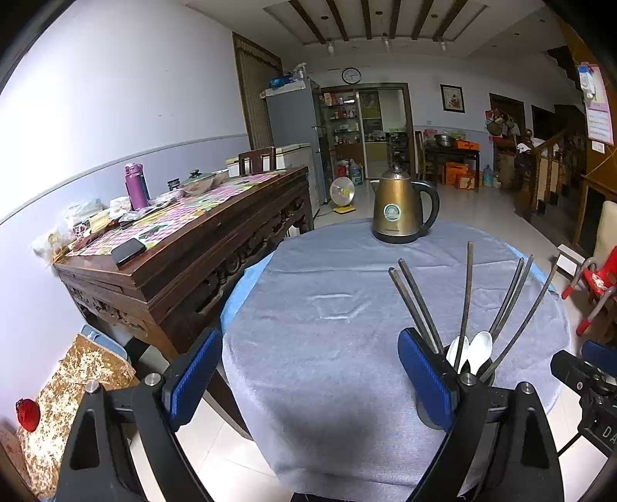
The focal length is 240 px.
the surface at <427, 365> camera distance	8.1 cm
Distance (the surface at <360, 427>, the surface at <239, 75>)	309.1 cm
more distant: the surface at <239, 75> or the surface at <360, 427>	the surface at <239, 75>
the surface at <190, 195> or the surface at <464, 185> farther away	the surface at <464, 185>
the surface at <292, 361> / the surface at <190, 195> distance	81.8 cm
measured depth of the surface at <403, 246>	66.4 cm
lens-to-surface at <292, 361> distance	37.5 cm
